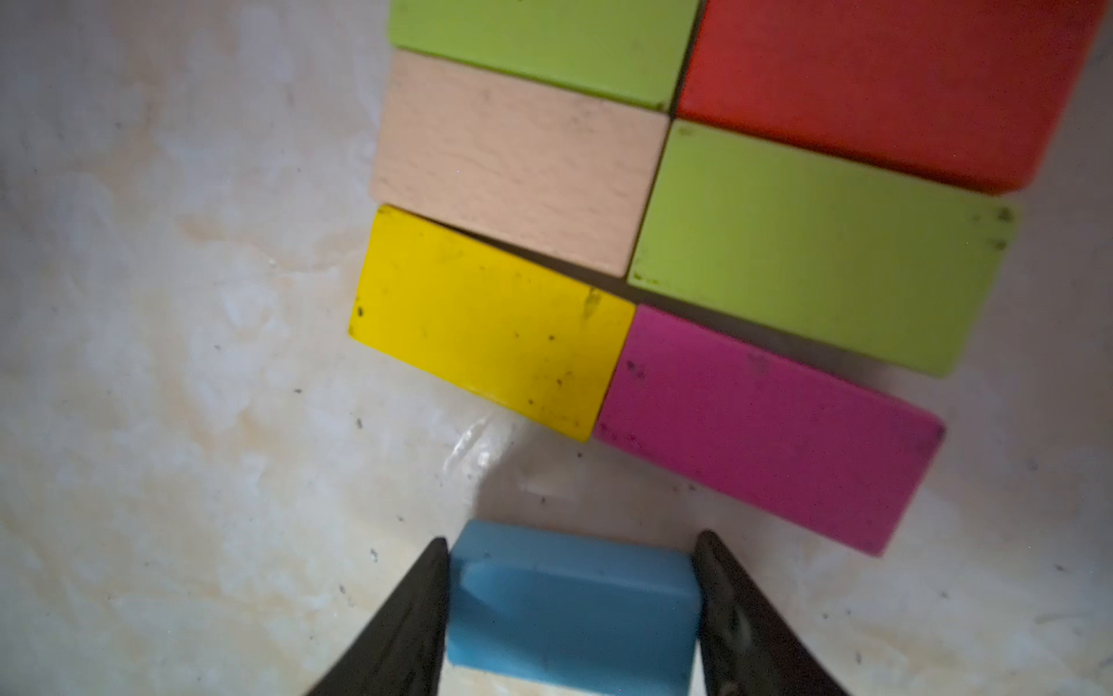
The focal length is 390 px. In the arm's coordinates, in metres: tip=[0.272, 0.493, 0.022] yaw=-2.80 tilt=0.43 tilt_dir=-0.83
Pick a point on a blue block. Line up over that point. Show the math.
Blue block: at (572, 601)
Where the gripper would land: (561, 564)
Offset right in the picture ~ 0.003 m
Offset up in the picture ~ -0.002 m
Picture right, in the arm's axes = (cos(yaw), sin(yaw)) = (cos(-2.80), sin(-2.80)) = (-0.942, -0.335)
Picture up, in the arm's axes = (-sin(yaw), cos(yaw)) = (0.335, -0.942)
Move = offset right * picture right + offset up * picture up = 0.003 * (-0.942, -0.335) + (-0.002) * (0.335, -0.942) = (-0.003, 0.001) m
Target = tip + move = (0.272, 0.493) + (-0.003, 0.001) = (0.269, 0.494) m
Length of the move = sqrt((-0.003)**2 + 0.001**2) = 0.003 m
Lined up before the move (within 0.02 m)? 0.003 < 0.02, so yes
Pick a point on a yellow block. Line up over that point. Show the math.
Yellow block: at (488, 320)
Where the gripper would land: (561, 564)
Offset right in the picture ~ -0.015 m
Offset up in the picture ~ 0.055 m
Picture right, in the arm's axes = (cos(yaw), sin(yaw)) = (cos(-2.80), sin(-2.80)) = (-0.942, -0.335)
Picture up, in the arm's axes = (-sin(yaw), cos(yaw)) = (0.335, -0.942)
Move = offset right * picture right + offset up * picture up = -0.015 * (-0.942, -0.335) + 0.055 * (0.335, -0.942) = (0.033, -0.047) m
Target = tip + move = (0.272, 0.493) + (0.033, -0.047) = (0.305, 0.446) m
Length of the move = sqrt(0.033**2 + (-0.047)**2) = 0.057 m
Lined up before the move (within 0.02 m)? 0.057 >= 0.02, so no
